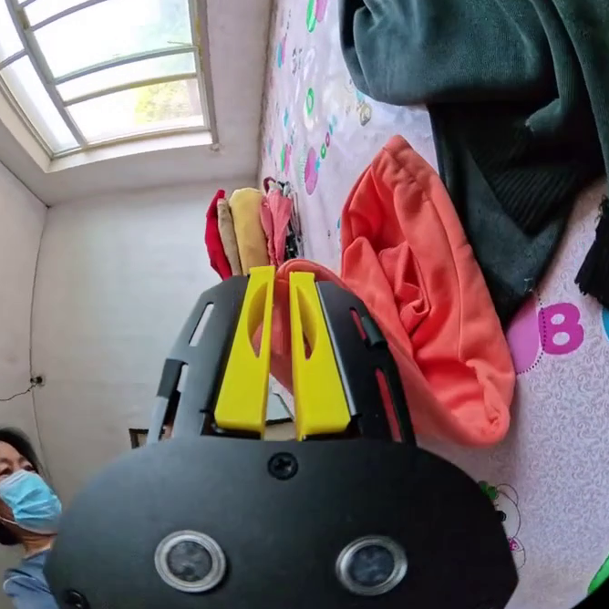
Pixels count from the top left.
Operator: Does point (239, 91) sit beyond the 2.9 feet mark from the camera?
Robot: yes
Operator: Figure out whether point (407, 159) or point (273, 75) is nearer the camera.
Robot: point (407, 159)
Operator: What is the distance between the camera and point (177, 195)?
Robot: around 8.8 feet
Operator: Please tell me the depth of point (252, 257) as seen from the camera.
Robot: around 3.4 feet
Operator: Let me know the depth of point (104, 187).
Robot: around 7.4 feet
